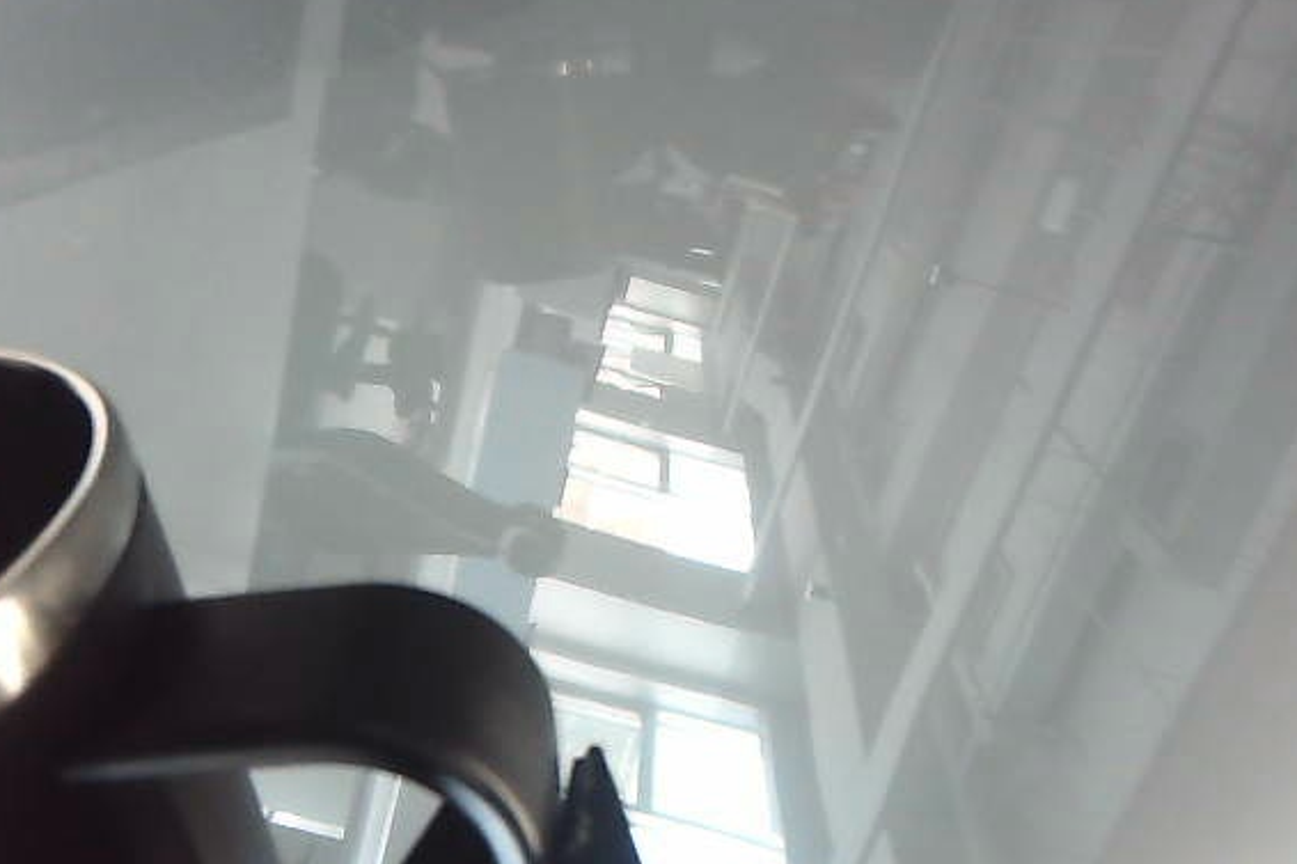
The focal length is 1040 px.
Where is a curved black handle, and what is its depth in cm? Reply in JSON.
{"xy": [404, 681], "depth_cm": 7.8}
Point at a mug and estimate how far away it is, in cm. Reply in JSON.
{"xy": [88, 711], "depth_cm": 7.6}
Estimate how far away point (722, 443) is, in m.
0.35
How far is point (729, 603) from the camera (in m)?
0.38
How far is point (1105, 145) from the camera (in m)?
0.30
